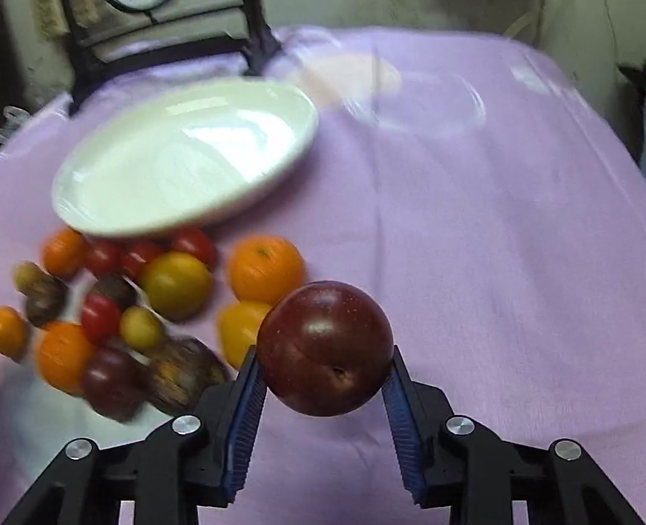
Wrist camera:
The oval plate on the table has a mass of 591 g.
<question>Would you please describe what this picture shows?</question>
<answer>A black two-fingered gripper holds a dark red round fruit above a table with a light purple cloth, with an empty pale oval plate and an assortment of colourful fruits and vegetables nearby.</answer>
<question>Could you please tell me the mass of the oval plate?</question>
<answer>591 g</answer>
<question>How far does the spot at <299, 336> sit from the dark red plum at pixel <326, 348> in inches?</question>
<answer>approx. 0.3 inches</answer>
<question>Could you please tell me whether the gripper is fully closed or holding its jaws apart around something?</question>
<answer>Apart, around a fruit</answer>
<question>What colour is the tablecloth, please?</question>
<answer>Light purple</answer>
